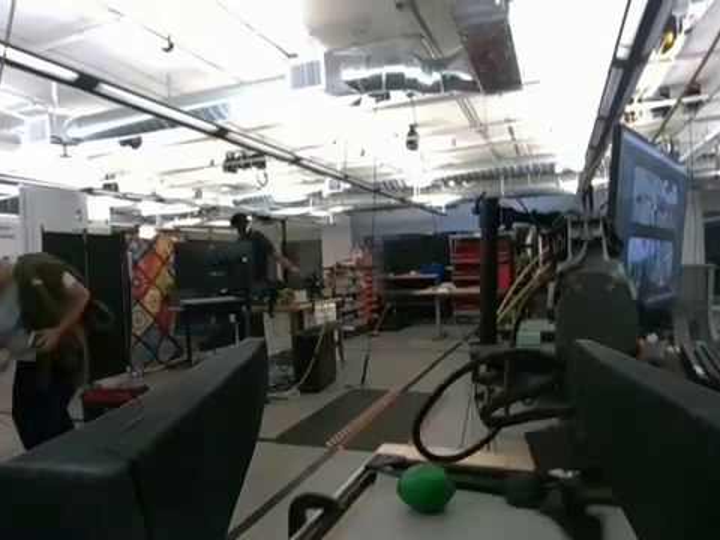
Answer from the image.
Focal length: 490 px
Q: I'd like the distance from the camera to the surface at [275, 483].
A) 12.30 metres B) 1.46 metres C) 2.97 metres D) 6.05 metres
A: C
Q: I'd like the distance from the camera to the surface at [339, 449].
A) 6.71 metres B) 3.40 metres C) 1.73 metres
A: B
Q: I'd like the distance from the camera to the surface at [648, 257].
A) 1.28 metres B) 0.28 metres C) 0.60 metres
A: A
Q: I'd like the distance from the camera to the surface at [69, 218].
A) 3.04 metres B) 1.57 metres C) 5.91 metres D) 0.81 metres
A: C
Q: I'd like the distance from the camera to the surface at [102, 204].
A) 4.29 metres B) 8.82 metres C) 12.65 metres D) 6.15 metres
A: D
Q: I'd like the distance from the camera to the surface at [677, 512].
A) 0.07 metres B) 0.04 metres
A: A
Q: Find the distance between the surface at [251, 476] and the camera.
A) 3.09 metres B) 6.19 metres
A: A
